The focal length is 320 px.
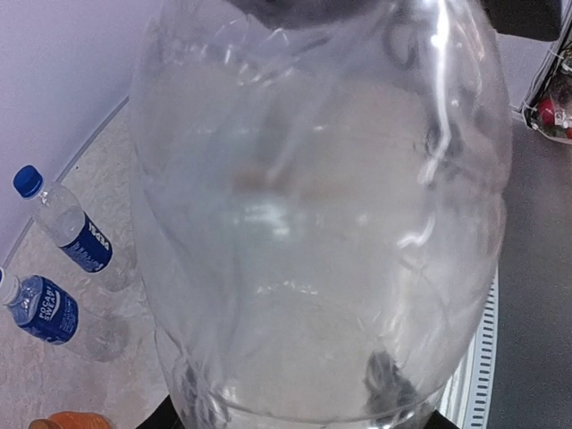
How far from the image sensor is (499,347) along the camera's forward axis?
0.358m

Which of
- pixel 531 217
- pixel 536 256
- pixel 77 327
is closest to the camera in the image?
pixel 77 327

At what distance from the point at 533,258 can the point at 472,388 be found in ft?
0.855

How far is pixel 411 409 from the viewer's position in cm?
6.0

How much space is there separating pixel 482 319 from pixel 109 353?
21.06 inches

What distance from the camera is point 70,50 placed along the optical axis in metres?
0.485

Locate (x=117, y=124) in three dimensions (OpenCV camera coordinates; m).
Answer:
(-0.387, -0.207, 0.631)

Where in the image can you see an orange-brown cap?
(67,420)

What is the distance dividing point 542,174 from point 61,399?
99.0 centimetres

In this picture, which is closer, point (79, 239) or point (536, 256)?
point (79, 239)

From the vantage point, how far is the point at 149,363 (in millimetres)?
361

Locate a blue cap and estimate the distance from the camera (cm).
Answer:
[27,181], 23.7 cm

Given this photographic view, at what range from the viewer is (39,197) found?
0.255 meters

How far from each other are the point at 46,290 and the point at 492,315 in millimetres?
570

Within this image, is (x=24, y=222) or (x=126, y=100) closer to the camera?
(x=24, y=222)

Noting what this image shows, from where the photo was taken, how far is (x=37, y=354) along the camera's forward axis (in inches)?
13.81

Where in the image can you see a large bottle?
(322, 224)

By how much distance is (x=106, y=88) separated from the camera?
63.5 cm

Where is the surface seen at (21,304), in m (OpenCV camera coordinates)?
(-0.258, 0.087, 0.222)

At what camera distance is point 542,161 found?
56.4 cm
